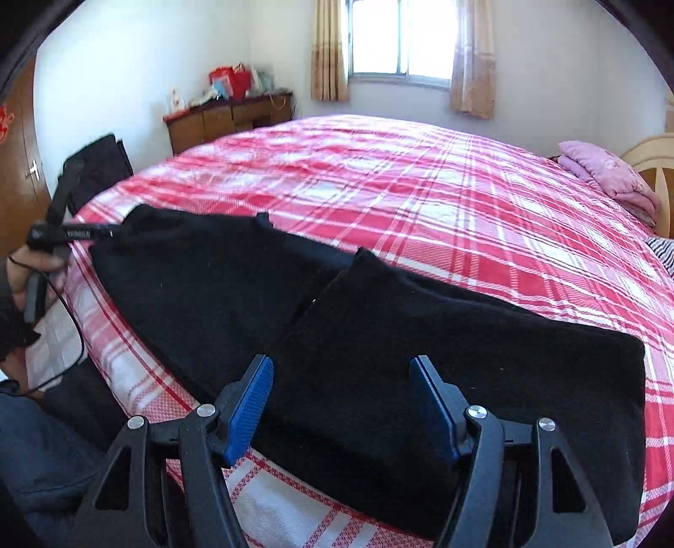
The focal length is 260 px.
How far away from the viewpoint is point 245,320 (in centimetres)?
17.1

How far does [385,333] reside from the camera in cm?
14.8

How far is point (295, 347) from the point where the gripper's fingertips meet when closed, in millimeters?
34

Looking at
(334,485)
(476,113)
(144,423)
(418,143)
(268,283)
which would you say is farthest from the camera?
(476,113)

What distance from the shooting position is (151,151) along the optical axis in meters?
1.56

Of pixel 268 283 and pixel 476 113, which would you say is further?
pixel 476 113

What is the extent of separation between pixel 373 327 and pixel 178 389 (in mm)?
139

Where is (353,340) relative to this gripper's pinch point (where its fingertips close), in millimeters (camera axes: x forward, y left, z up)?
(18, -8, 7)

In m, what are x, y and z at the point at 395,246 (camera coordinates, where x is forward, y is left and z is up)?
(0.229, -0.051, 0.039)

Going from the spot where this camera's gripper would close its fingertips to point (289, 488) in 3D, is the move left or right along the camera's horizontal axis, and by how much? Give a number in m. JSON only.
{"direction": "left", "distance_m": 0.025}

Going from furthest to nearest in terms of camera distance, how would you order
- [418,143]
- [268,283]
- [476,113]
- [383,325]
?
[476,113], [418,143], [268,283], [383,325]

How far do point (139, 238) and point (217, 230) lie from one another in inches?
5.60

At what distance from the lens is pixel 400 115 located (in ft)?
6.07

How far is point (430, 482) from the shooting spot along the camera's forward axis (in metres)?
0.09

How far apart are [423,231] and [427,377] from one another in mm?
196

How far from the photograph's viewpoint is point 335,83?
5.928 feet

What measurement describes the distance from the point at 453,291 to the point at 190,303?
0.655 ft

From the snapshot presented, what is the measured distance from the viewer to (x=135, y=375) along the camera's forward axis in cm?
15.0

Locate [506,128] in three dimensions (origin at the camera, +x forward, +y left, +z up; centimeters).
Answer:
(144.3, -134.5, 128.7)

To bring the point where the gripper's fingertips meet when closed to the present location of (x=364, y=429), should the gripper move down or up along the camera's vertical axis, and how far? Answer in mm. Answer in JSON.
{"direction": "down", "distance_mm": 30}

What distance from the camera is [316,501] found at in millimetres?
94

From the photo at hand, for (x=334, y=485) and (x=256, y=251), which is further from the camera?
(x=256, y=251)

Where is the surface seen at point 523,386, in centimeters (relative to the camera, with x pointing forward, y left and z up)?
(10.8, -10.0, -5.2)

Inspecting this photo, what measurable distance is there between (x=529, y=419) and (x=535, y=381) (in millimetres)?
24

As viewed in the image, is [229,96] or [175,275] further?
[229,96]

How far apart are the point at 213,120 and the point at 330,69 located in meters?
1.15

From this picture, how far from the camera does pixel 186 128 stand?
1.51 metres
